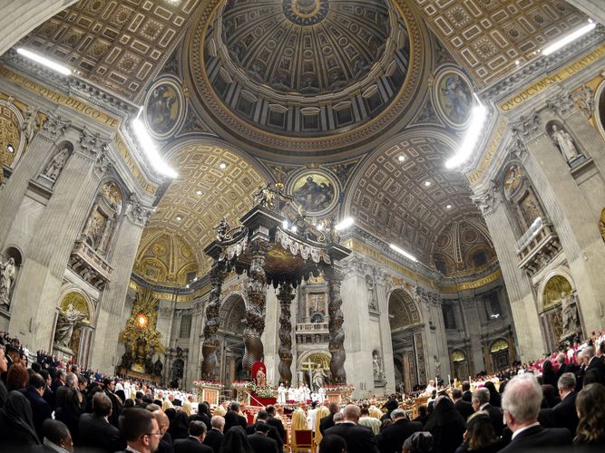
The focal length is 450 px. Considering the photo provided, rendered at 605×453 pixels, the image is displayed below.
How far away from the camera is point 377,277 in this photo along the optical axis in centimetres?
2234

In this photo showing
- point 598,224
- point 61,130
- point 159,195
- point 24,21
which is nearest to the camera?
point 24,21

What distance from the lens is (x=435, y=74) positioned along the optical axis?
18.8 m

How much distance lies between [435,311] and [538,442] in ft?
78.0

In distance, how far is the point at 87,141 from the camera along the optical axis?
14.6 m

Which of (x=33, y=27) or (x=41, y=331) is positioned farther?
(x=41, y=331)

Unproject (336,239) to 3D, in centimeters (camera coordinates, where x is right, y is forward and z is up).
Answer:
(108, 1429, -42)

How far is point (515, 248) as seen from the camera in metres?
15.8

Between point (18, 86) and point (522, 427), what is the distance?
618 inches

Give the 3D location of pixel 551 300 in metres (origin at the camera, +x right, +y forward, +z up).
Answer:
(7.99, 14.21, -2.38)

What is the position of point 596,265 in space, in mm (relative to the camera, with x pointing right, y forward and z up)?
(7775, 11671, -1043)

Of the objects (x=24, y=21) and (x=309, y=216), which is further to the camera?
(x=309, y=216)

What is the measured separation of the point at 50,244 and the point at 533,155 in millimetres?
14758

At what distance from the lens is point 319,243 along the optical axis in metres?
13.8

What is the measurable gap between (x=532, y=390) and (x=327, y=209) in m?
21.0

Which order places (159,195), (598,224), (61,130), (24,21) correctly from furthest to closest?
(159,195)
(61,130)
(598,224)
(24,21)

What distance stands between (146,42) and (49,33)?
126 inches

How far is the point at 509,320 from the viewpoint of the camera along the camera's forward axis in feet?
77.8

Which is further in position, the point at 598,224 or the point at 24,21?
the point at 598,224

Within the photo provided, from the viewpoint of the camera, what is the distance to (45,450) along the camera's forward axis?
2837mm

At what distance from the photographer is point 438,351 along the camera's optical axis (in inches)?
914

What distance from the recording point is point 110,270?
16123mm

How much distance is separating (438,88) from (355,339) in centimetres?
1159
